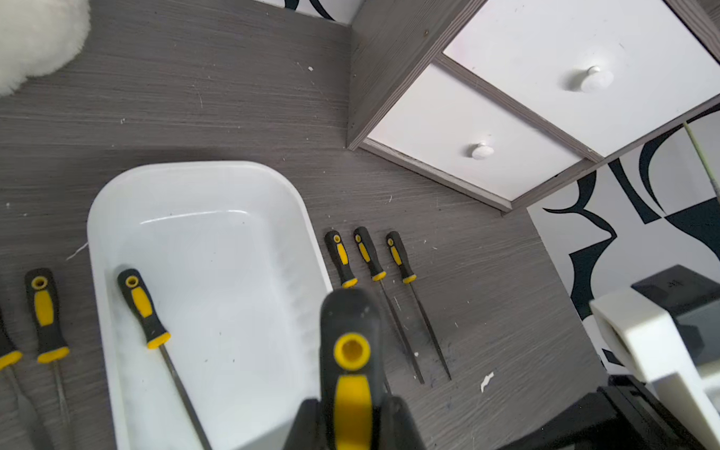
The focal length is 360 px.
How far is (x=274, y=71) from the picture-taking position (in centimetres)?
46.9

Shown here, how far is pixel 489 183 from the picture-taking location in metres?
0.574

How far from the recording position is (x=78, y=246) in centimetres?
27.1

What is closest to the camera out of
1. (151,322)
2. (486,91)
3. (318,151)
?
(151,322)

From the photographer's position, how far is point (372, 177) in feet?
1.610

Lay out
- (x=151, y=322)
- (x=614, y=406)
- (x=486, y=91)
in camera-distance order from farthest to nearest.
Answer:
(x=486, y=91)
(x=151, y=322)
(x=614, y=406)

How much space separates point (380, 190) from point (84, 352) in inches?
13.94

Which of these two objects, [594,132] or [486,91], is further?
[594,132]

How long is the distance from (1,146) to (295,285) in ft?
0.845

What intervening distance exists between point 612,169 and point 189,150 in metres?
0.672

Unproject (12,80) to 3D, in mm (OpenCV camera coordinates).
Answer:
(-279, -109, 271)

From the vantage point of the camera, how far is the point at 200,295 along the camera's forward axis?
30.3 cm

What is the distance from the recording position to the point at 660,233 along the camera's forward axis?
23.41 inches

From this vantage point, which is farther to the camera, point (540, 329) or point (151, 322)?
point (540, 329)

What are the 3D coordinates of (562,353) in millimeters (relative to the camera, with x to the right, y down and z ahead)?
(313, 187, 569)

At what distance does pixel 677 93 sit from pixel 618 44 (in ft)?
0.387

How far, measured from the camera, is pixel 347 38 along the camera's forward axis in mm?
593

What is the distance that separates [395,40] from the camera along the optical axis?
439mm

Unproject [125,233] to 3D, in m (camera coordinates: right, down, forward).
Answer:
(-0.195, 0.006, 0.287)

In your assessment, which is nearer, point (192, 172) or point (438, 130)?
point (192, 172)

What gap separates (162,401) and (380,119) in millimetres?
348

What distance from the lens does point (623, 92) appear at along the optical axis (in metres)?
0.408

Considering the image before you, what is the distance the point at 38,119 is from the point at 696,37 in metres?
0.614
